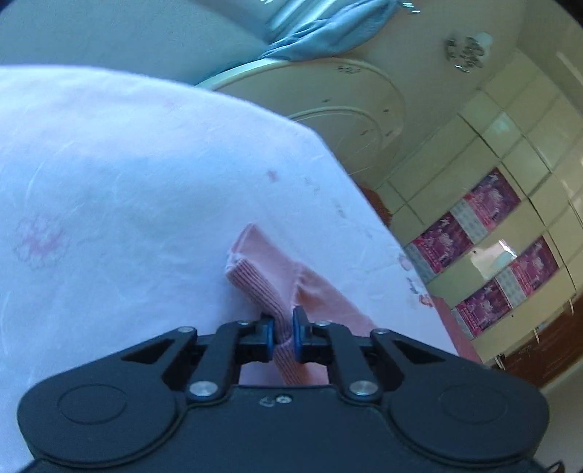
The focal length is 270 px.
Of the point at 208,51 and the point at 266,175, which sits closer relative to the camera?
the point at 266,175

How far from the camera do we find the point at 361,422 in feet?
0.166

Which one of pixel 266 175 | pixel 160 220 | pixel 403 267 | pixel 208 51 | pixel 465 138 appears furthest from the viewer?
pixel 465 138

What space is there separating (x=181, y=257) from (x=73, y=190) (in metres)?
0.073

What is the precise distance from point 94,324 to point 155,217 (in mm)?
71

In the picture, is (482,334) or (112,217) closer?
(112,217)

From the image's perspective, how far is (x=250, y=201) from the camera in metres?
0.217

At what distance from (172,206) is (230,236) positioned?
0.150ft

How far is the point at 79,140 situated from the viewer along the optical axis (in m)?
0.119

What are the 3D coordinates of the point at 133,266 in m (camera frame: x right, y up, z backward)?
(-0.076, -0.009, -0.122)

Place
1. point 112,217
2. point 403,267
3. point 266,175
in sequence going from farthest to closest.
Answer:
point 403,267 → point 266,175 → point 112,217

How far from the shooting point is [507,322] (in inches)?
70.72

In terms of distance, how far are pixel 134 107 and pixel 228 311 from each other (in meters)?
0.167

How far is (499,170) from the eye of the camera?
1689mm

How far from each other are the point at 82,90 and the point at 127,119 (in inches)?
1.94

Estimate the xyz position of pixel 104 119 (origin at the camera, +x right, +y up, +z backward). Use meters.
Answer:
(-0.122, 0.088, -0.139)

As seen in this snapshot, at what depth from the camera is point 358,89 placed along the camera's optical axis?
0.843 metres

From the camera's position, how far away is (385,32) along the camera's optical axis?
696mm

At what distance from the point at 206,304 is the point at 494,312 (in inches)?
103.40

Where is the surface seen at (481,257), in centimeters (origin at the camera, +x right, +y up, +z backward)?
(168.0, -7.0, -189.8)

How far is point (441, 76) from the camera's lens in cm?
117.3

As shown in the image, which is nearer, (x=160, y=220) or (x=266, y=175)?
(x=160, y=220)

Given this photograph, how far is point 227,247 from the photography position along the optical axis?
17.7cm
